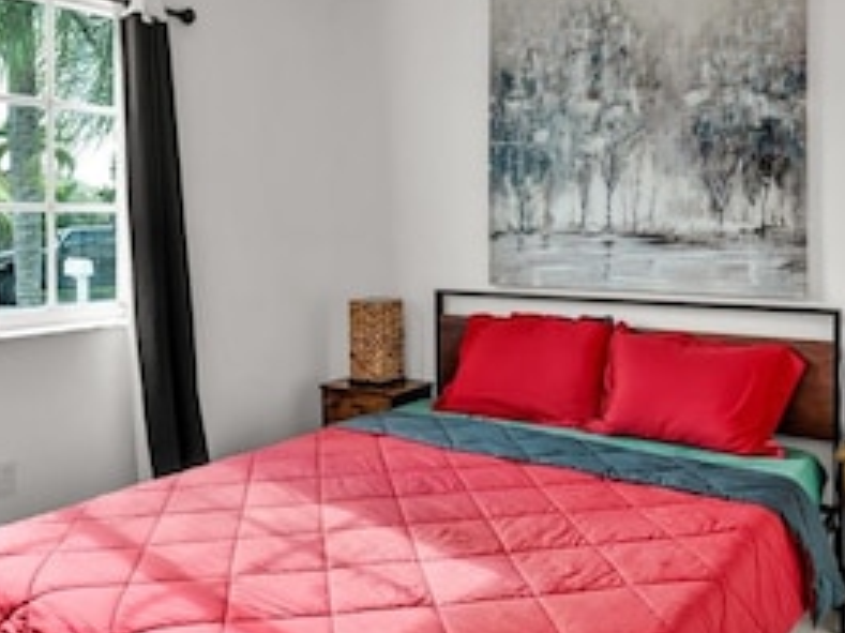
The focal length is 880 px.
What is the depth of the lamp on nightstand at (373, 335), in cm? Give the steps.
Edges: (377, 296), (377, 383)
True span: about 38.7 cm
Span in pixels = 383 - 296 = 87 px
Distance from the camera = focal length * true span / span in pixels = 880 * 38.7 / 87 = 391.4 cm
